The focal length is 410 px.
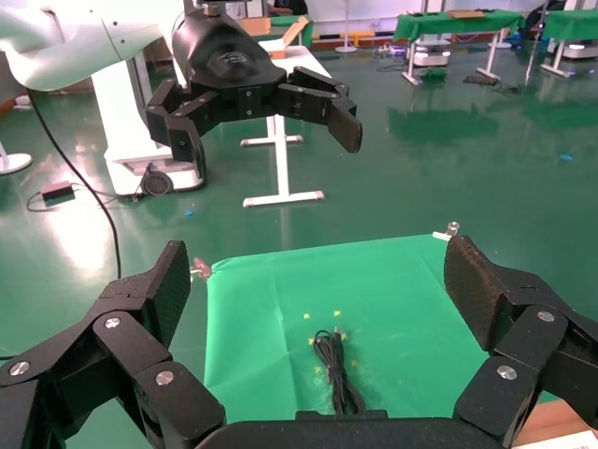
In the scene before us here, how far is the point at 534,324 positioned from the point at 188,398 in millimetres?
80

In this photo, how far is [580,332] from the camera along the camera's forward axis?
98 millimetres

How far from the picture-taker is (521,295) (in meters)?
0.11

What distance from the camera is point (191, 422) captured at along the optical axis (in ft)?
0.23

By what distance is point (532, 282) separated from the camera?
0.12 metres

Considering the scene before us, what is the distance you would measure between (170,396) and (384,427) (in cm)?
4.0

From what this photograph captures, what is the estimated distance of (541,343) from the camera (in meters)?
0.09

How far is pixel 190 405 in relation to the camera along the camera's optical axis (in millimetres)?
74

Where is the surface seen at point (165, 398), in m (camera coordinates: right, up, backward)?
(-0.025, -0.033, -0.076)

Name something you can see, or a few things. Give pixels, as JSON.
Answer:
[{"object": "cable", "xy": [336, 370]}]

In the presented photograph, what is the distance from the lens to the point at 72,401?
9.2 cm

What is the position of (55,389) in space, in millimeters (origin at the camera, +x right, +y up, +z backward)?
(-53, -36, -87)

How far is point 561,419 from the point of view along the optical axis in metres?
0.59
